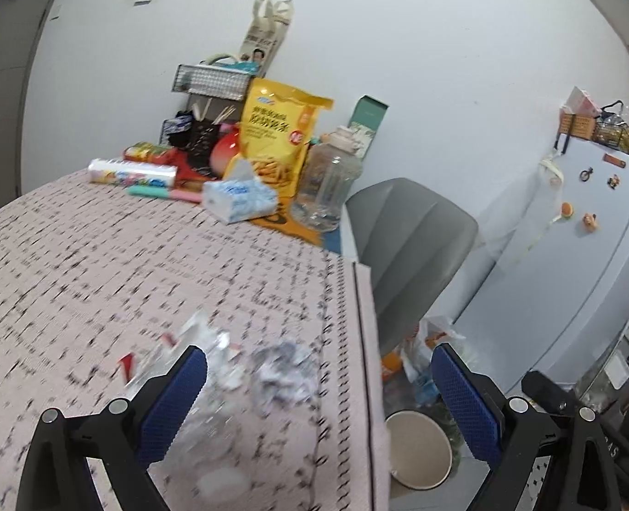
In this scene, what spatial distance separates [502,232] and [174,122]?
1298 mm

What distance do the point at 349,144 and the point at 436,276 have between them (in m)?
0.389

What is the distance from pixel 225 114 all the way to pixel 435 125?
2.278 feet

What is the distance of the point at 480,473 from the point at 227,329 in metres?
1.448

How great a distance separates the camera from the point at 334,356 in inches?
12.55

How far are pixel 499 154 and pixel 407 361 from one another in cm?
90.8

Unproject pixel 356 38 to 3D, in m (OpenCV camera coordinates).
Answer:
(0.139, -0.731, 0.737)

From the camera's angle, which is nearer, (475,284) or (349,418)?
(349,418)

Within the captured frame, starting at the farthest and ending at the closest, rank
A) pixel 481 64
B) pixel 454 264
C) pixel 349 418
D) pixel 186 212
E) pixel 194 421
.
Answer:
pixel 481 64 → pixel 454 264 → pixel 186 212 → pixel 349 418 → pixel 194 421

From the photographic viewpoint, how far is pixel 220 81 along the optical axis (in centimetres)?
69.9

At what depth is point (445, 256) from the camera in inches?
26.94

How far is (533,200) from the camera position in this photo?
89.9 cm

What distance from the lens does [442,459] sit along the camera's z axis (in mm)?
556

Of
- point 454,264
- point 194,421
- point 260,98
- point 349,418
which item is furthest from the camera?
point 454,264

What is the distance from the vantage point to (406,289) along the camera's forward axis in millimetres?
777

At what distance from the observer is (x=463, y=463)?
0.930 metres

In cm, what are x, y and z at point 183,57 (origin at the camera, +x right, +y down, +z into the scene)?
(-48.2, -74.0, 77.4)

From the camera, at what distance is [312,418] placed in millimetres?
235

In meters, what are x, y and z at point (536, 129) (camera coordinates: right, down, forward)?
(0.895, -0.527, 0.793)

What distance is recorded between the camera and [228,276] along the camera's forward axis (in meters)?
0.374

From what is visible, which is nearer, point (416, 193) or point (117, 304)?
point (117, 304)

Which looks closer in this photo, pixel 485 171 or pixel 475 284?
pixel 485 171

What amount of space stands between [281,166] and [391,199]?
424 millimetres
